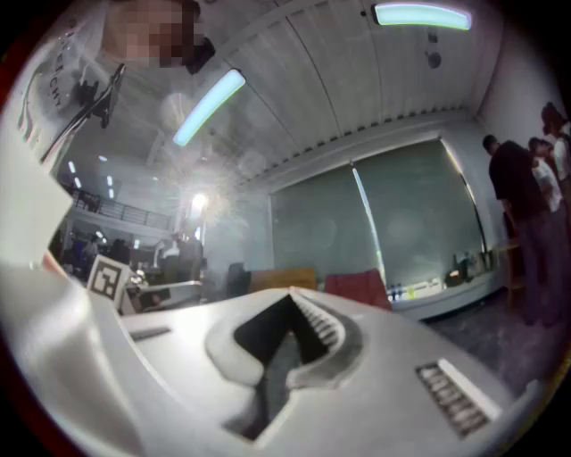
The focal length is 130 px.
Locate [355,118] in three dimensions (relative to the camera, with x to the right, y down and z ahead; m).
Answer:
(0.994, -1.588, 1.571)

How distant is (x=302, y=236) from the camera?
2.222 m

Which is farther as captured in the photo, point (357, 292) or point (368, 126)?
point (368, 126)

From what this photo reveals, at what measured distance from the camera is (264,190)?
2771 millimetres

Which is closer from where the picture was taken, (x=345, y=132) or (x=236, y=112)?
(x=236, y=112)

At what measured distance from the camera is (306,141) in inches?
78.57

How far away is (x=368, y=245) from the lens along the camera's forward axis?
168.7cm

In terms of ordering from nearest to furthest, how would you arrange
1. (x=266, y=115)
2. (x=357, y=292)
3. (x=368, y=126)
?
(x=357, y=292), (x=266, y=115), (x=368, y=126)

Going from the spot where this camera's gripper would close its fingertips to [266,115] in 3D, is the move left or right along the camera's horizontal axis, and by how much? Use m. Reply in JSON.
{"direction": "left", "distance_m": 0.297}

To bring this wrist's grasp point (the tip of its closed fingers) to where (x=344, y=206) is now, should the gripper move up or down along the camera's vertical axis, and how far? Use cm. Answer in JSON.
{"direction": "up", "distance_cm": 32.8}

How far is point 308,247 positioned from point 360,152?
5.848 ft

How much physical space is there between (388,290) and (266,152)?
2744mm

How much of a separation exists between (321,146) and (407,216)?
171.7 centimetres

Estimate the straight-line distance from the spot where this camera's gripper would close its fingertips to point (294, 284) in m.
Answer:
1.915

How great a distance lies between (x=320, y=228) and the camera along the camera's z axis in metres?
2.098

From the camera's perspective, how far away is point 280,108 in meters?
1.416

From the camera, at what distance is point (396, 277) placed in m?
1.403

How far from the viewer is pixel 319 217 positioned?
7.055 ft

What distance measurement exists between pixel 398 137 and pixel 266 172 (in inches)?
96.34

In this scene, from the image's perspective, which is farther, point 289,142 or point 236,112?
point 289,142

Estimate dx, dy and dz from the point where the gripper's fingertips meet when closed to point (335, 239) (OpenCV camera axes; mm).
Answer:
(710, 176, 1833)

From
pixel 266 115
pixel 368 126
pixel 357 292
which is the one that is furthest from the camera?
pixel 368 126

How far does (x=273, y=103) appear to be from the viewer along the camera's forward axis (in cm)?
134.7

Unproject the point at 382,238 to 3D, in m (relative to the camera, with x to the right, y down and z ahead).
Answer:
(1.270, 0.196, 1.607)

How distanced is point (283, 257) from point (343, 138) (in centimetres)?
226.5

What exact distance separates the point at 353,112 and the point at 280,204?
6.528 ft

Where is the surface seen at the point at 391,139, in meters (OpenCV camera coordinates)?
(1.626, -1.350, 1.611)
